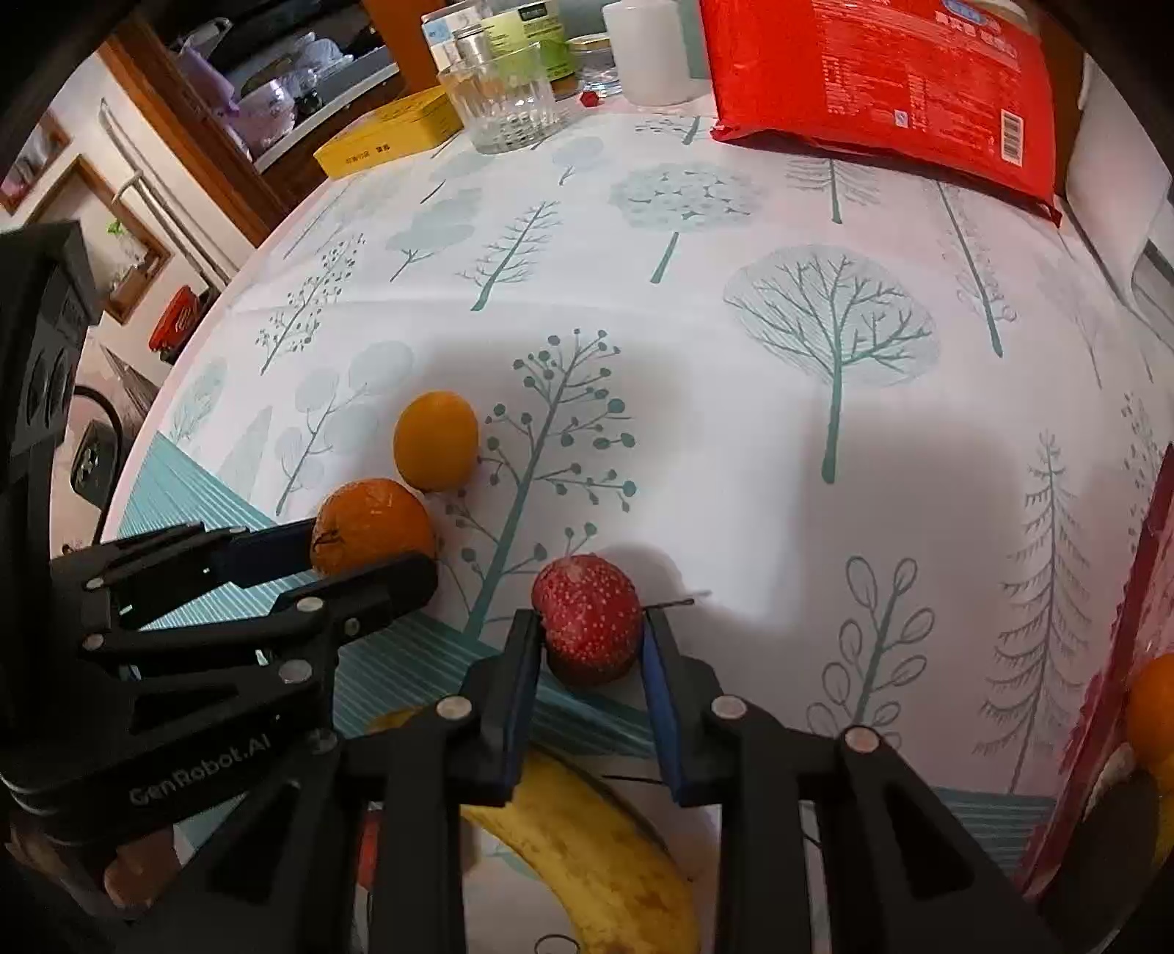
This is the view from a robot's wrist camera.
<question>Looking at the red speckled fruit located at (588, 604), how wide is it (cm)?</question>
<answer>2.5cm.</answer>
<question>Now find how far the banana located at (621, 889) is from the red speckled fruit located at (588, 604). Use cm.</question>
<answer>7.6cm.</answer>
